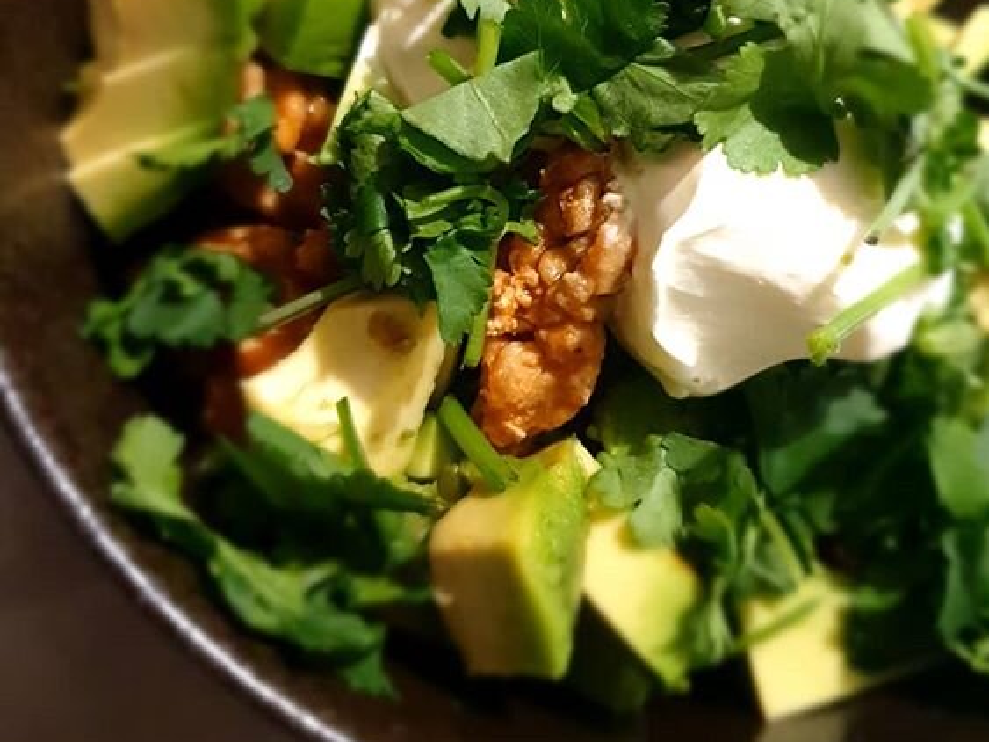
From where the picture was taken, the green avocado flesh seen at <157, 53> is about 29 centimetres away.
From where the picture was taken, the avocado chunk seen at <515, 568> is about 26 centimetres away.
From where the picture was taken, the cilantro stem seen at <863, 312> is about 23 centimetres away.
